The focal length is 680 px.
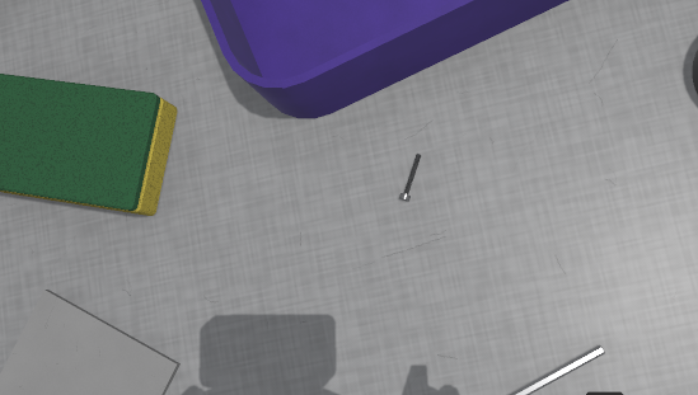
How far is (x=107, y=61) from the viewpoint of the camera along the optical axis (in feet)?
1.344

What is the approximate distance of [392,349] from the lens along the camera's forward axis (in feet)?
1.130

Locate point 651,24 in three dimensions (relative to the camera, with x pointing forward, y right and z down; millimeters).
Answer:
(342, 157, -89)

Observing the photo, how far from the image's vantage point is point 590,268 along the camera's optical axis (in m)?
0.329

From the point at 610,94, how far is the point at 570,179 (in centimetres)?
4.9

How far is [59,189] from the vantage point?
372 millimetres

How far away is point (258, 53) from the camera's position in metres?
0.386

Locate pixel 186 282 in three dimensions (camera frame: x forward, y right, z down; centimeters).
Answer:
(37.6, -8.8, 4.7)

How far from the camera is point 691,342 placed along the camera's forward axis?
1.026 ft

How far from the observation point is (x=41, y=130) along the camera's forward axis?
38.0cm

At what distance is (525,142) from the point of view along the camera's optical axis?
13.65 inches

